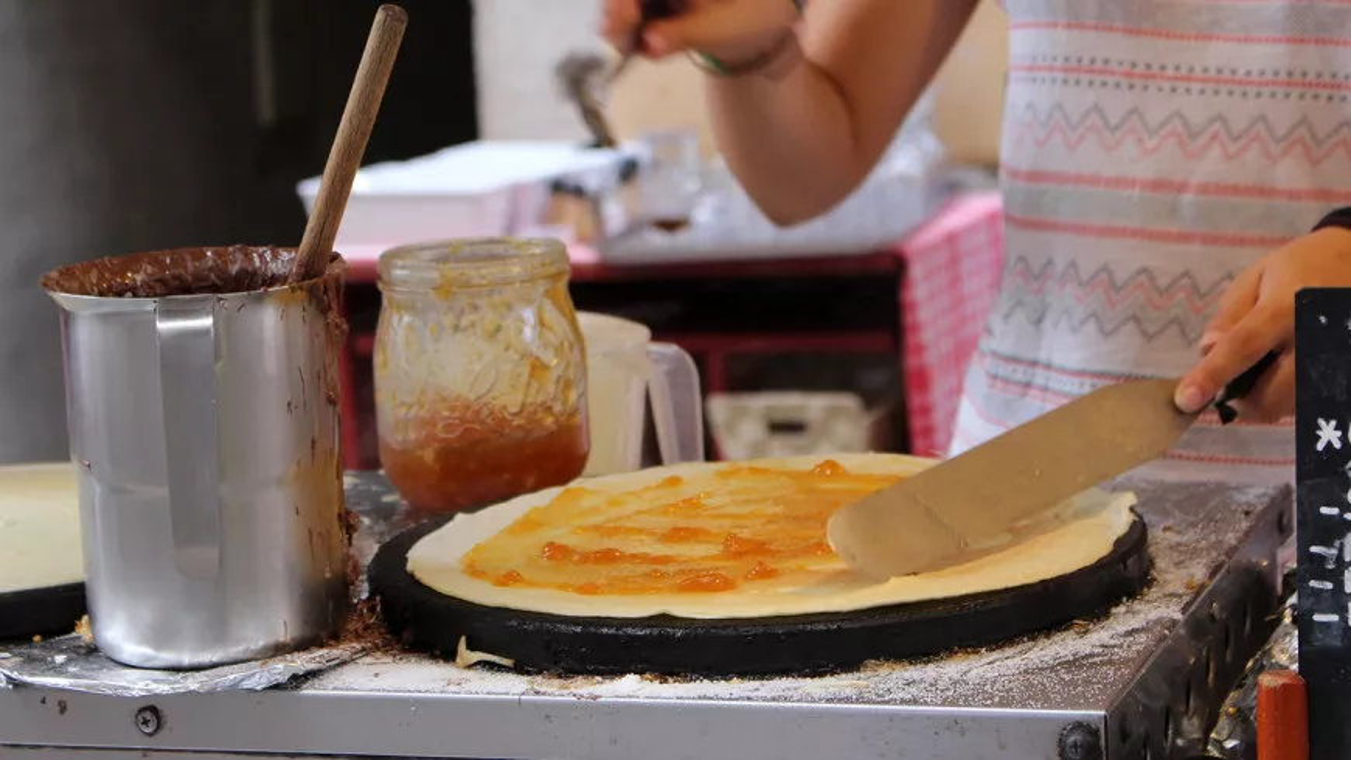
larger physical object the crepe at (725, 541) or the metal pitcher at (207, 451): crepe
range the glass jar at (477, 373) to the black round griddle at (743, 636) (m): 0.3
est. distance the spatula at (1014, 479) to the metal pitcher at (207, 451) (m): 0.4
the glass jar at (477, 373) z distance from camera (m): 1.5
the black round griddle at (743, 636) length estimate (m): 0.4
